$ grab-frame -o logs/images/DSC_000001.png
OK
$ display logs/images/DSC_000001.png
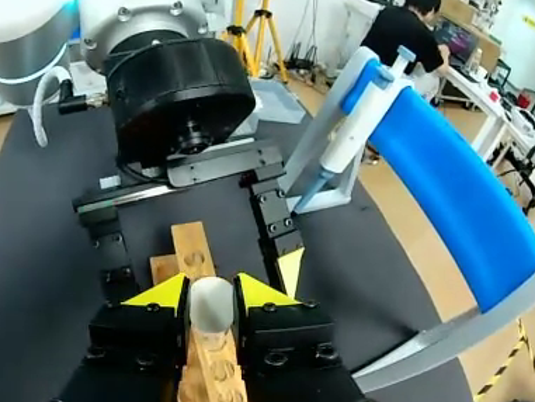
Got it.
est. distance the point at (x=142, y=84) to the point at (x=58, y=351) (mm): 346
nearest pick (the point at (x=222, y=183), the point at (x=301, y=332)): point at (x=301, y=332)
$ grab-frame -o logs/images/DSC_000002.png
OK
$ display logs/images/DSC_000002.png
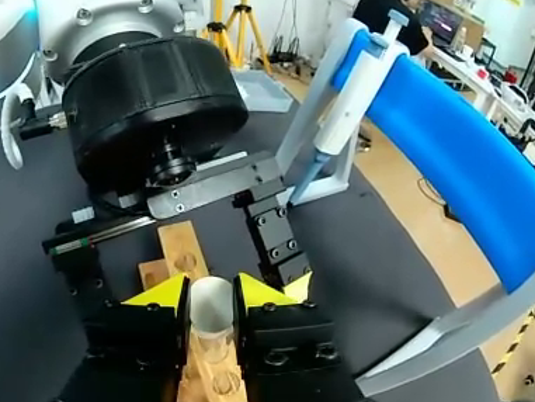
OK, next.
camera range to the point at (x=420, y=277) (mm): 395
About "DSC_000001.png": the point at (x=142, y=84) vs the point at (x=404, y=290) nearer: point at (x=142, y=84)
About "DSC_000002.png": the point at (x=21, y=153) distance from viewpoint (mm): 409
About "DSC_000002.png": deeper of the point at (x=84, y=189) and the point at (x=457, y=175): point at (x=84, y=189)
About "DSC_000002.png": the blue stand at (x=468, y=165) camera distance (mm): 184
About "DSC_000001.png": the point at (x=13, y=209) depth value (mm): 350
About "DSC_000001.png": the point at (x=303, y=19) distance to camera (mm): 2256
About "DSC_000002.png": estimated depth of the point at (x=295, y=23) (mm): 2359
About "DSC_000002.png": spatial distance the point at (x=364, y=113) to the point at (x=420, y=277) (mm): 277
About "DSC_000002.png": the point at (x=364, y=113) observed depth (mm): 260
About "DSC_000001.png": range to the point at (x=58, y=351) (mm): 259
